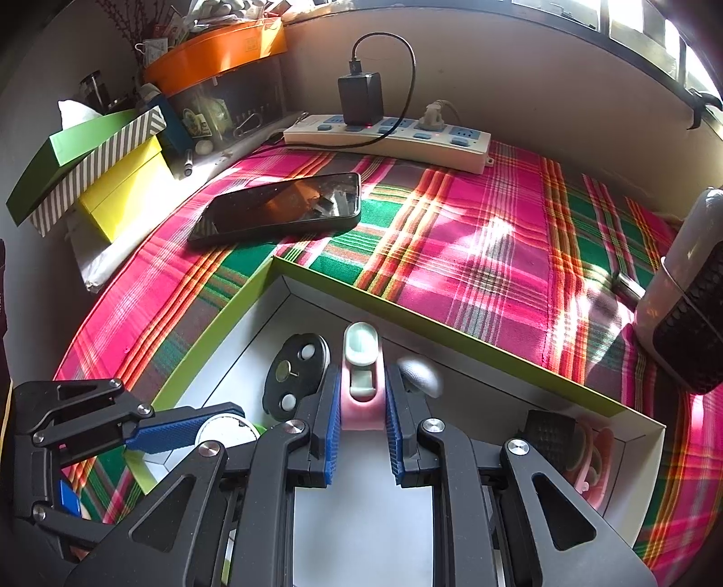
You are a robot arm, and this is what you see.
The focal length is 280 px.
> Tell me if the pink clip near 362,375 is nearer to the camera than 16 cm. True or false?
true
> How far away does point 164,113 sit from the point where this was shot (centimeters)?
32.3
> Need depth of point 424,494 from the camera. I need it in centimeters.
10.4
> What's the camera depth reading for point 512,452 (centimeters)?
6.2
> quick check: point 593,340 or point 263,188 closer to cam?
point 593,340
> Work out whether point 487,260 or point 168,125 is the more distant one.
point 168,125
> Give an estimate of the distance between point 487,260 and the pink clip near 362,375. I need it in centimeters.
12.5
